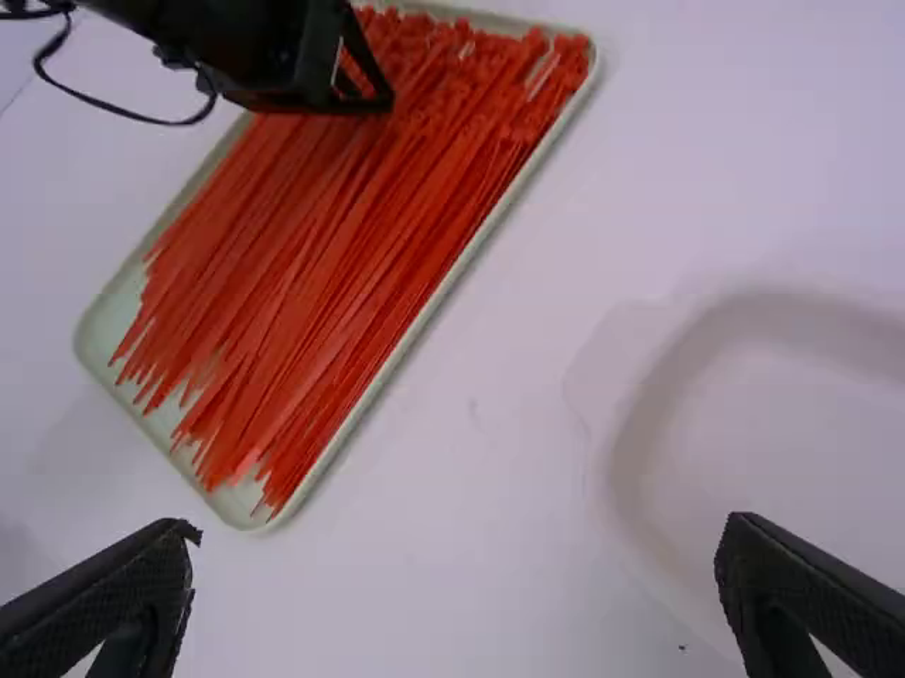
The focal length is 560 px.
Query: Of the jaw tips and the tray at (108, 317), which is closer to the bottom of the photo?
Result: The jaw tips are nearer the bottom of the photo than the tray at (108, 317).
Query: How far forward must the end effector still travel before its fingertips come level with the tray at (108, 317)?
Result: 32.0 cm from the fingertips.
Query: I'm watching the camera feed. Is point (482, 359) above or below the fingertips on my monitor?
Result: In the picture, point (482, 359) is above the fingertips.
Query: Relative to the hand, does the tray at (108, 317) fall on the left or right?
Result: The tray at (108, 317)? left.
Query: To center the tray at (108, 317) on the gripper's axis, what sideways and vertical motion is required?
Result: The gripper should go 26.9 cm to the left and 9.3 cm down.
